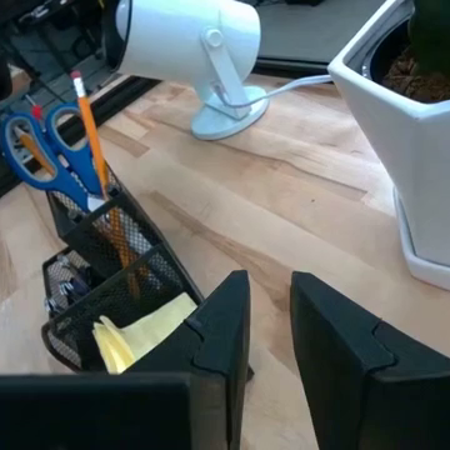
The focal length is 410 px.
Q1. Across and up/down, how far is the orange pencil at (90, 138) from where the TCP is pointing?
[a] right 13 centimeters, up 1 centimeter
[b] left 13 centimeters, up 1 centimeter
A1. [b]

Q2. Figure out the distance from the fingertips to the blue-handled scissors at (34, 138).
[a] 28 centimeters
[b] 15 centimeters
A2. [a]

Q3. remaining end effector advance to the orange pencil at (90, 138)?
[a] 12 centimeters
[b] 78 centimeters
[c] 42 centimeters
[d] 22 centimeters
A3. [d]

